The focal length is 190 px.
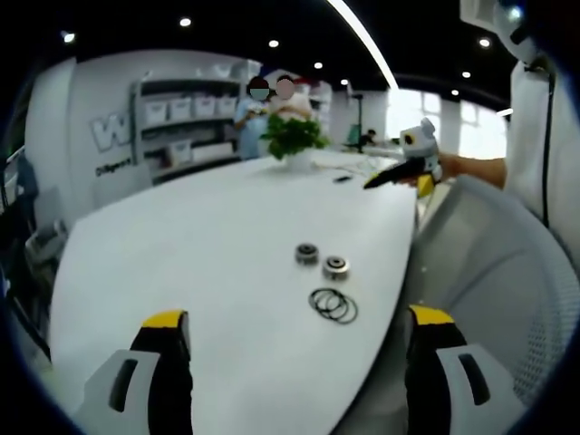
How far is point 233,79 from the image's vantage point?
1912 mm

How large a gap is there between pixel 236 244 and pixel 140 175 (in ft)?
3.531

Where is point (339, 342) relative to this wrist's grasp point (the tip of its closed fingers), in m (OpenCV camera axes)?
(0.048, 0.078, 0.071)

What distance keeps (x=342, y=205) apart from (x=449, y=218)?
321 mm

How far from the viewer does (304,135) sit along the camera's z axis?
85.5 cm

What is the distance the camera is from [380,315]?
0.701ft

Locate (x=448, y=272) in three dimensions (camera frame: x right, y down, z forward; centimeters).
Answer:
(21.6, 7.0, 20.2)

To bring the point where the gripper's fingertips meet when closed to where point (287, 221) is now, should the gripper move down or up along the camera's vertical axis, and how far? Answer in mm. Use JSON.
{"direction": "up", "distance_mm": 61}

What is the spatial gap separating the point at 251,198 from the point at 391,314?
532 millimetres

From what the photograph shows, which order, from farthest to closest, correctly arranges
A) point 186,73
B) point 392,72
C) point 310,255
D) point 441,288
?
point 392,72
point 186,73
point 310,255
point 441,288

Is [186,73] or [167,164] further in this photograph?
[167,164]

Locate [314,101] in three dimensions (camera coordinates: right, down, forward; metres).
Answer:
(0.432, -2.709, 3.686)

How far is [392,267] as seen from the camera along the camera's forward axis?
0.983 feet

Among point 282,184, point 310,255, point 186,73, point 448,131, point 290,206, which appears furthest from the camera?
point 448,131

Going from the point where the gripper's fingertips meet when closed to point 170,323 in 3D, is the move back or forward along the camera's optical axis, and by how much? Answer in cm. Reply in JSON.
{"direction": "back", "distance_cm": 3.7}

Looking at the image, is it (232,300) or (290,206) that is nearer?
(232,300)

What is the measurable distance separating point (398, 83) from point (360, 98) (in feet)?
11.536

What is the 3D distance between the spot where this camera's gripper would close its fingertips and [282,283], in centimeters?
16.7

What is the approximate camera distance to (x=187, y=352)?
0.238 feet

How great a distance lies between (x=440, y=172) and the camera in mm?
281

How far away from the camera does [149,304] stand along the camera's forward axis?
8.36 inches

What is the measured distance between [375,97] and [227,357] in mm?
5853

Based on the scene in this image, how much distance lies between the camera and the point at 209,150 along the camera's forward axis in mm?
2319

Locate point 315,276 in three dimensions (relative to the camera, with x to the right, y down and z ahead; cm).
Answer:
(3.3, 8.4, 29.0)

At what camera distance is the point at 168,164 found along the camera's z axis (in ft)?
6.599

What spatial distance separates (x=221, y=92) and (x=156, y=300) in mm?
3082

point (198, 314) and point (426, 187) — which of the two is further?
point (426, 187)
